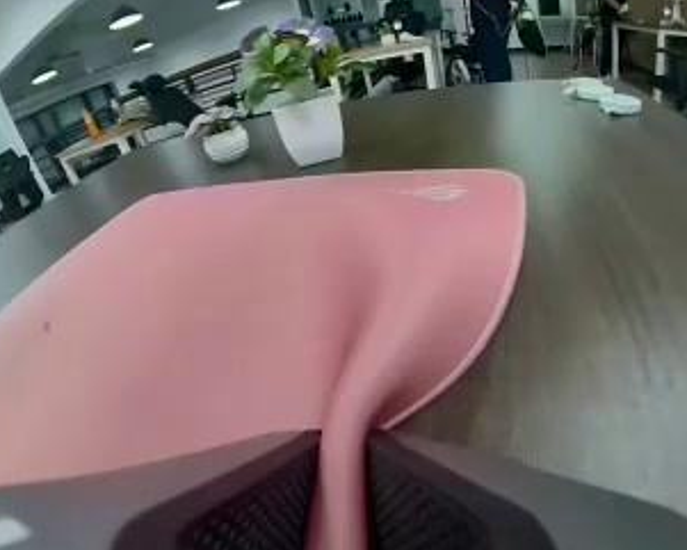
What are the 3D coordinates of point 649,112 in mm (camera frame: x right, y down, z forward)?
(358, -186, 295)

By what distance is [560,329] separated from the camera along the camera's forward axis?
0.456ft

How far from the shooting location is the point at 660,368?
0.354ft

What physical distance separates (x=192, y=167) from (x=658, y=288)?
0.57 meters

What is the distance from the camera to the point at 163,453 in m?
0.12

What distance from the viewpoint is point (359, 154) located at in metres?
0.37

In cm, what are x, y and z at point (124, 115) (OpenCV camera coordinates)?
(-158.8, -114.0, 208.9)

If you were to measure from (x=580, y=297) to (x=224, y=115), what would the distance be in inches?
17.39

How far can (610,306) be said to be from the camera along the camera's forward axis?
5.44 inches

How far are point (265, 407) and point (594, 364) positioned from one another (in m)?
0.13

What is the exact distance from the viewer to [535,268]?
0.563ft

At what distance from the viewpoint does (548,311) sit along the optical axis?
14.8cm

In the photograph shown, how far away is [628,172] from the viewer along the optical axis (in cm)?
21.7

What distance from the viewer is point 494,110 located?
391mm

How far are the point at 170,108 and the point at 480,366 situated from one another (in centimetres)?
235.1

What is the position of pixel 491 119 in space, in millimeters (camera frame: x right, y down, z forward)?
(178, -185, 368)

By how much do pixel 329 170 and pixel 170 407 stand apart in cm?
28.1
